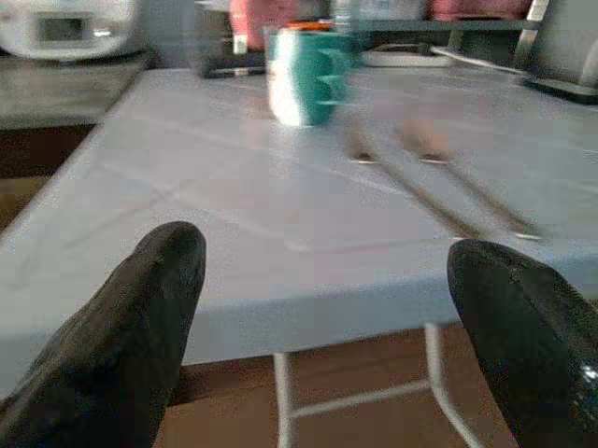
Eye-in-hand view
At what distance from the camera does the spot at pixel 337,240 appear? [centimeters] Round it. 24 centimeters.
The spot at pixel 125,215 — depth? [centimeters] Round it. 27 centimeters.
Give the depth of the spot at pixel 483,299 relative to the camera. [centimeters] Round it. 9 centimeters.
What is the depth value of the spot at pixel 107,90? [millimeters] 620 millimeters.
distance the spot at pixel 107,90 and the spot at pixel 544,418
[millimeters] 710 millimeters.
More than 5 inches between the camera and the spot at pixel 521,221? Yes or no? Yes.
